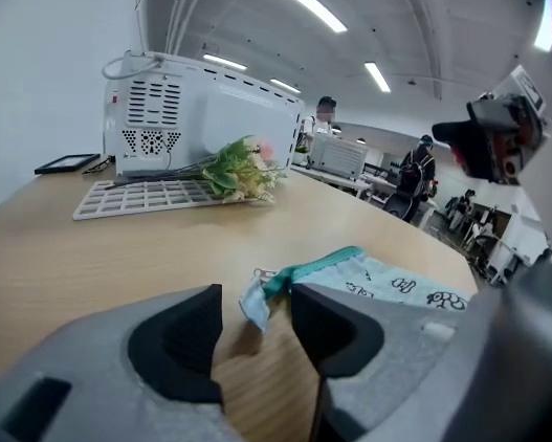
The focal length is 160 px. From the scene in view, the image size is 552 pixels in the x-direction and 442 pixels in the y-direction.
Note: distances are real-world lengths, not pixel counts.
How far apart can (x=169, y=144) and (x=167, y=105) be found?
0.254 ft

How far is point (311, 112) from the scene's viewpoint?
15.340 ft

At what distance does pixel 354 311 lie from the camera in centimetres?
7.3

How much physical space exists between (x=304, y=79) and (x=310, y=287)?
20.900 feet

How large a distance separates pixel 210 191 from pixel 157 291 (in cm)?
22.7

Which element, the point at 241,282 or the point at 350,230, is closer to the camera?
the point at 241,282

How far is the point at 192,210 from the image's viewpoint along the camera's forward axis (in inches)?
9.05

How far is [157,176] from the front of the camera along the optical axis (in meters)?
0.270

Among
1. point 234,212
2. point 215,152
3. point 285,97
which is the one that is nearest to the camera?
point 234,212

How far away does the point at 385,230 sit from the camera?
0.357 meters

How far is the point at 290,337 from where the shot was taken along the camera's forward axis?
107mm

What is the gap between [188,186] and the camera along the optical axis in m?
0.286

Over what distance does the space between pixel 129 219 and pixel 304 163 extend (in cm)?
117.1

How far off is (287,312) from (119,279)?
15.0cm

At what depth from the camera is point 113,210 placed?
0.161 m

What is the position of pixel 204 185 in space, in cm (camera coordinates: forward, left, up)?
(30.9, 15.1, 7.4)

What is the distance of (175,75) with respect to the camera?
187 millimetres

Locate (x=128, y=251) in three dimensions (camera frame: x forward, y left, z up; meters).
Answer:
(0.124, 0.152, -0.036)

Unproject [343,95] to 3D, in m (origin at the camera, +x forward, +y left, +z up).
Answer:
(4.064, -2.271, 3.947)

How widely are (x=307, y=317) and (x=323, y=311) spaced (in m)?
0.018

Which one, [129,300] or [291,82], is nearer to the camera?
[129,300]

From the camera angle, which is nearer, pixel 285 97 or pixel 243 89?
pixel 243 89

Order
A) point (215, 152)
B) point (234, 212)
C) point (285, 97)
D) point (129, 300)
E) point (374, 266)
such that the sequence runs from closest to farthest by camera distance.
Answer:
1. point (129, 300)
2. point (374, 266)
3. point (234, 212)
4. point (215, 152)
5. point (285, 97)
